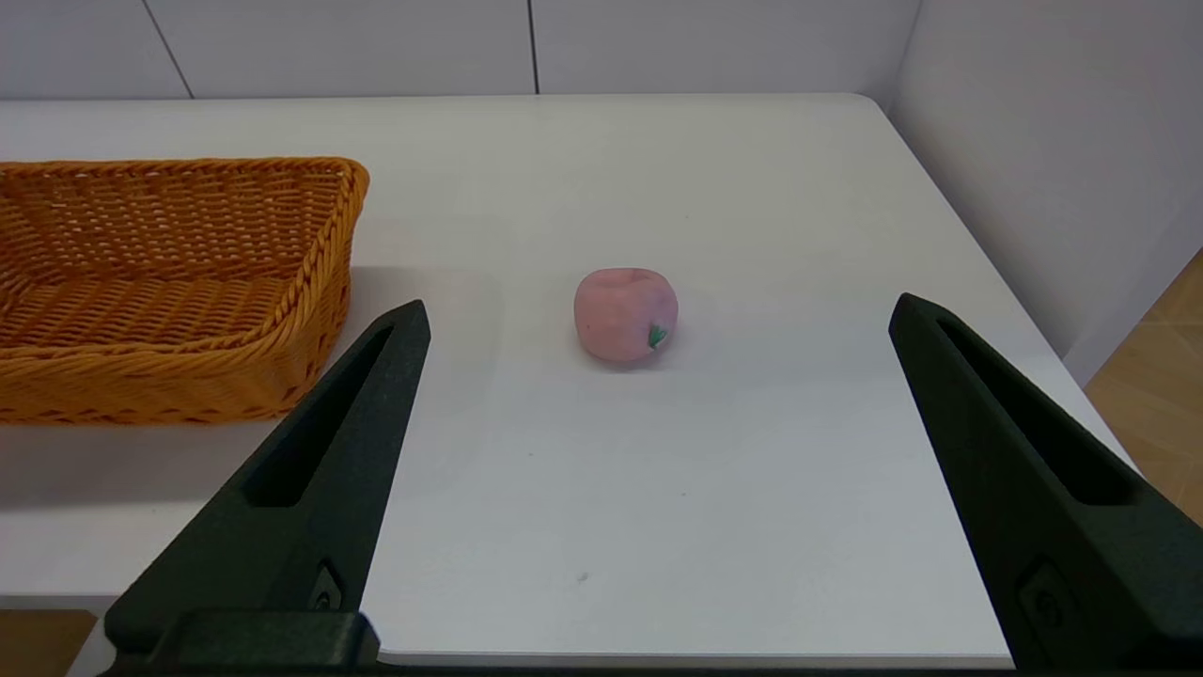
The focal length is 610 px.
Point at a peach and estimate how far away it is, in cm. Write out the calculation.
Pixel: (625, 313)
Endpoints: (574, 317), (677, 317)
Apparent size = 677 - 574 = 103 px
Actual size ≈ 6.3 cm
Depth = focal length × actual size / apparent size = 610 × 6.3 / 103 = 37.3 cm
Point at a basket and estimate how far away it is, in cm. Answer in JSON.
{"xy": [178, 283], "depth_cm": 45.6}
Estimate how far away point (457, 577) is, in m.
0.30
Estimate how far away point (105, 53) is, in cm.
66.6
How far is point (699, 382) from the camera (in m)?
0.38
